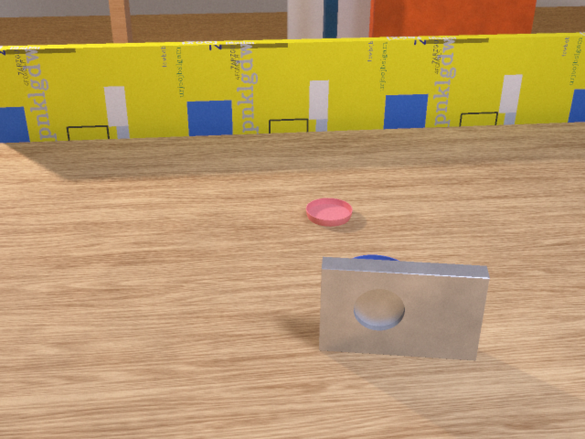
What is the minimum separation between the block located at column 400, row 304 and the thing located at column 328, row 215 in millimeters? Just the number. 230
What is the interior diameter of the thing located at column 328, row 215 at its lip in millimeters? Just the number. 61
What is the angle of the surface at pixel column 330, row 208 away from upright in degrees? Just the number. 88
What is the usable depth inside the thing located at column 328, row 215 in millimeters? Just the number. 8
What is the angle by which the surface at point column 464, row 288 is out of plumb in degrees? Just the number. 0
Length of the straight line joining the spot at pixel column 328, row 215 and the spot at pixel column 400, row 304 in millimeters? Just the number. 290
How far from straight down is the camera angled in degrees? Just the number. 61
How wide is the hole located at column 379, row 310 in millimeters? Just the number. 50
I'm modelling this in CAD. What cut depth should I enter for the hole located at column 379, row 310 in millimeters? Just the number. 7
